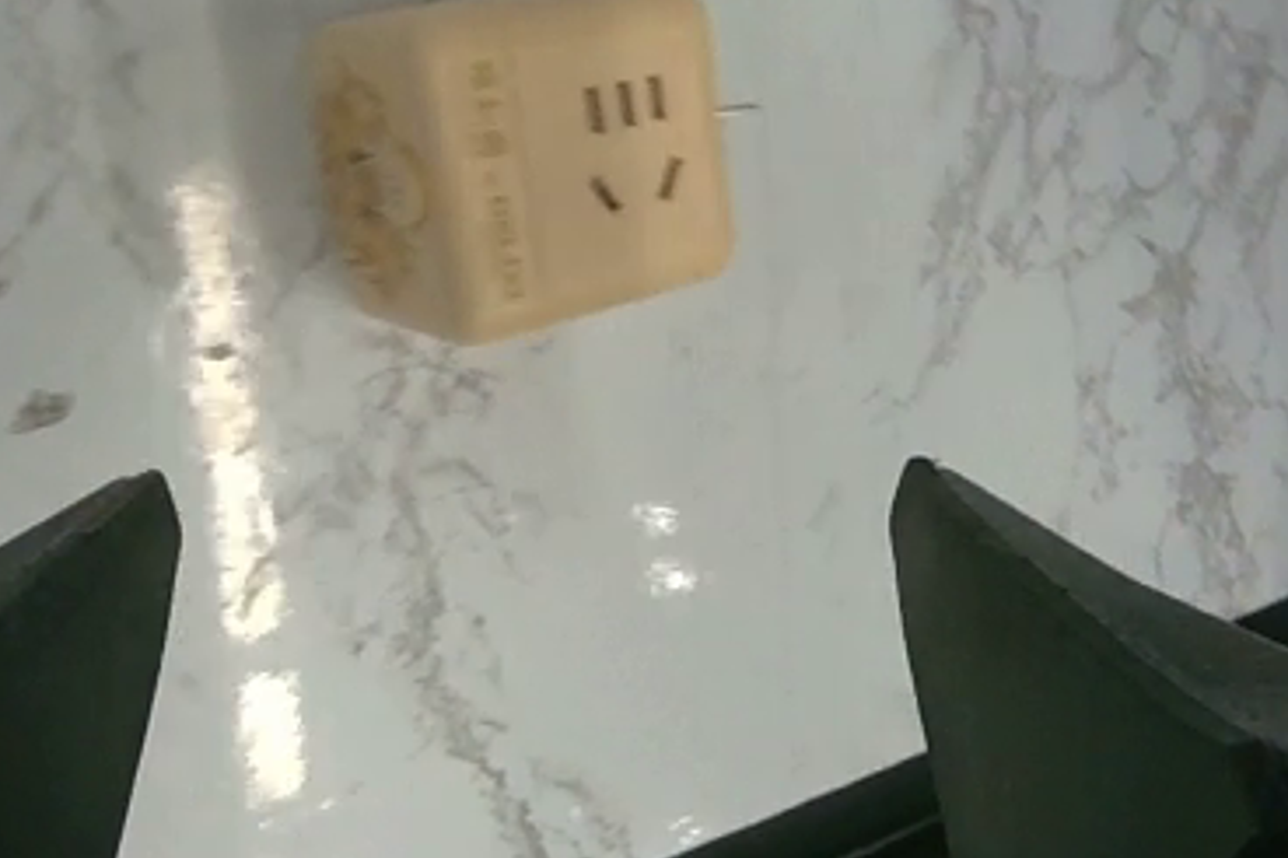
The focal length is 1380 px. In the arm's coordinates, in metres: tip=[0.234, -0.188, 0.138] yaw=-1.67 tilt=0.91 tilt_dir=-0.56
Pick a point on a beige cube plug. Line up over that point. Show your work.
Beige cube plug: pixel (519, 141)
Where the gripper would land: (198, 380)
Gap right in the picture ≈ 0.037 m
Gap up in the picture ≈ 0.043 m
Picture right, in the arm's axes = (cos(yaw), sin(yaw)) = (cos(-1.67), sin(-1.67)) = (-0.099, -0.995)
Picture up, in the arm's axes = (-sin(yaw), cos(yaw)) = (0.995, -0.099)
Move = gap right × picture right + gap up × picture up = 0.037 × (-0.099, -0.995) + 0.043 × (0.995, -0.099) = (0.039, -0.041) m
New position = tip + move = (0.234, -0.188) + (0.039, -0.041) = (0.273, -0.229) m
Length of the move = √(0.039² + (-0.041)²) = 0.057 m
Lined up before moving (within 0.02 m)? 0.057 ≥ 0.02, so no
